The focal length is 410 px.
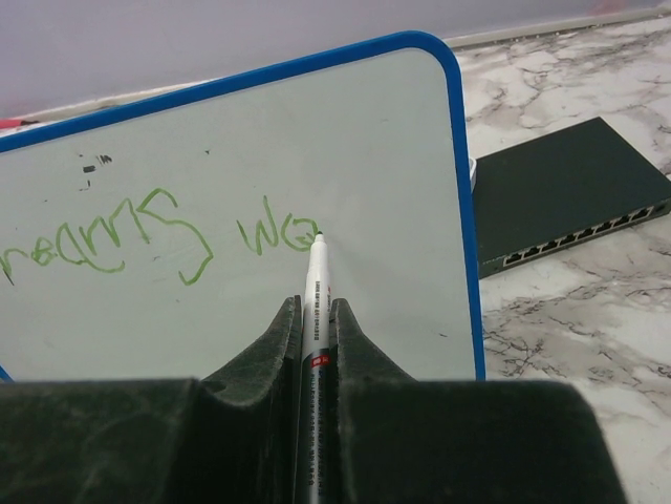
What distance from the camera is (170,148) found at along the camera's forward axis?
0.183 metres

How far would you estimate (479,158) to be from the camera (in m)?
0.359

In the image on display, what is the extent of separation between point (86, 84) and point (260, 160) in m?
0.605

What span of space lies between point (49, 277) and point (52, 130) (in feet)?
0.268

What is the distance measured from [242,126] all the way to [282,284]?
0.266 feet

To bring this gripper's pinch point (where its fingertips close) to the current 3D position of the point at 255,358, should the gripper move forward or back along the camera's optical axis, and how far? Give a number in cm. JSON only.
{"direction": "back", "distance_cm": 5.7}

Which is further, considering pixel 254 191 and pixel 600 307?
pixel 600 307

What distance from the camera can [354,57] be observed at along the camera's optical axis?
0.165m

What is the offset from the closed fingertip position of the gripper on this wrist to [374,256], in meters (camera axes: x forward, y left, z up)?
(0.056, -0.024, 0.019)

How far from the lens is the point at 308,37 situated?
54.4 centimetres

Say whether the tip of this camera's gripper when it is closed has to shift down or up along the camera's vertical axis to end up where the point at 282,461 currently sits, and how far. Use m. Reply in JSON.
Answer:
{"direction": "down", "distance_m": 0.020}

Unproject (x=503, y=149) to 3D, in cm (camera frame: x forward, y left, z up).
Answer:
(35.8, -14.4, 9.2)

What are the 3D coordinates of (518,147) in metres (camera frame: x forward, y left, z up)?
(0.356, -0.156, 0.094)

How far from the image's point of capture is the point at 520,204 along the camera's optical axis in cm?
32.3

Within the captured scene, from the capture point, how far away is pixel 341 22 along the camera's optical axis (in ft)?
1.718

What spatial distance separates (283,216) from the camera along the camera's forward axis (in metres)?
0.198

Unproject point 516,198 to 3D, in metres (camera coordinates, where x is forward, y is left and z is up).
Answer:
(0.327, -0.142, 0.045)

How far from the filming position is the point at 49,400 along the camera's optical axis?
0.111 ft

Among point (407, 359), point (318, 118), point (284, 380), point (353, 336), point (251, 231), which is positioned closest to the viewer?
point (284, 380)

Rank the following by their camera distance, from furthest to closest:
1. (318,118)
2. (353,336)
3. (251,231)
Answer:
(251,231)
(318,118)
(353,336)

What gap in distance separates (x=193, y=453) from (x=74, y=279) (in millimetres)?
216

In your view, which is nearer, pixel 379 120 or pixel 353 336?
pixel 353 336

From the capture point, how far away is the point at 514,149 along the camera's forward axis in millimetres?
356

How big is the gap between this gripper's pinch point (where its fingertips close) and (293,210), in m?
0.064

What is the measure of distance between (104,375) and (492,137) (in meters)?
0.383

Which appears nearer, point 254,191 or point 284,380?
point 284,380
